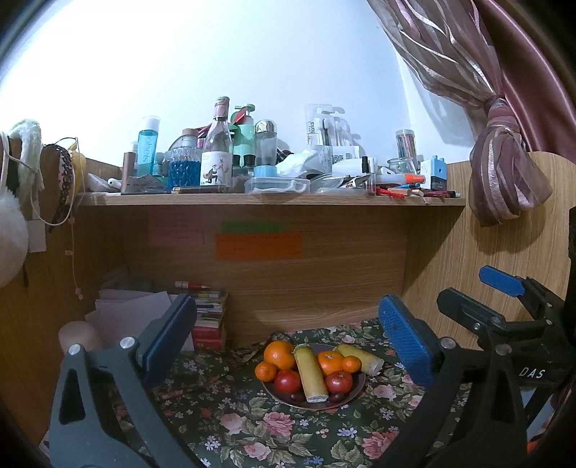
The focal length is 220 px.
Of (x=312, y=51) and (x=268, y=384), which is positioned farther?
(x=312, y=51)

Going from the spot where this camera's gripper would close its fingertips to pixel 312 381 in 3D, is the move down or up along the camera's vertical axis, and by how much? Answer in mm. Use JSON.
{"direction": "down", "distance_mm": 208}

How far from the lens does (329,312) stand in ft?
1.876

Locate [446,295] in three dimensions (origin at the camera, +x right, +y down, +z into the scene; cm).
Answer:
(10.5, 4.2, 11.5)

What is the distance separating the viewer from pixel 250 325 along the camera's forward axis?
21.21 inches

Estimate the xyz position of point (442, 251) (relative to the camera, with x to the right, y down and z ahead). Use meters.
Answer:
(0.370, 0.046, 0.438)

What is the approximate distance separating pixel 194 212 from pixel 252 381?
1.280ft

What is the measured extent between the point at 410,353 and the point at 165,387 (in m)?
0.420

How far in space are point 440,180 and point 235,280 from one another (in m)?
0.543

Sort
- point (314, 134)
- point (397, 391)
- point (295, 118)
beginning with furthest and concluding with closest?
point (295, 118), point (314, 134), point (397, 391)

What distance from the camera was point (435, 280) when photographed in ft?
1.505

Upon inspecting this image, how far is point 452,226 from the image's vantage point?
0.404 meters

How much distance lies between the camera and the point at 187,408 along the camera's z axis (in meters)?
0.244

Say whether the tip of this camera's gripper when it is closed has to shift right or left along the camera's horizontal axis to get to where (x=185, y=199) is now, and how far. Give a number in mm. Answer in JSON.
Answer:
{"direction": "left", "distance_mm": 145}

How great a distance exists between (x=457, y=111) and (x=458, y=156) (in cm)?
12.2

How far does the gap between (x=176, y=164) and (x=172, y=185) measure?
36 mm

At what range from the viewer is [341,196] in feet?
1.034

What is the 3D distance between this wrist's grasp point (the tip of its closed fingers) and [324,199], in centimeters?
20.7

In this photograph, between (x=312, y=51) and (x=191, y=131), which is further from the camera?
(x=312, y=51)

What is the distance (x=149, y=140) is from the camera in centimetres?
35.4

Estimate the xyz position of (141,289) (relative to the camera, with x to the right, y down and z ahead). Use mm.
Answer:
(-371, 145, 457)

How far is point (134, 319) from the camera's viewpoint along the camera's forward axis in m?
0.337

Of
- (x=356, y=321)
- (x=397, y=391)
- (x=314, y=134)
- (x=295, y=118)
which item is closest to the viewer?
(x=397, y=391)

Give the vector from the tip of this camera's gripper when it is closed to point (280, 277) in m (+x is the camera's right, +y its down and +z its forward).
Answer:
(-0.019, 0.075, 0.410)

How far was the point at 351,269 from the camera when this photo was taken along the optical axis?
0.570m

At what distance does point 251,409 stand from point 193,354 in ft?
0.534

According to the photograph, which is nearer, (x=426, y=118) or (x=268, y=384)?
(x=268, y=384)
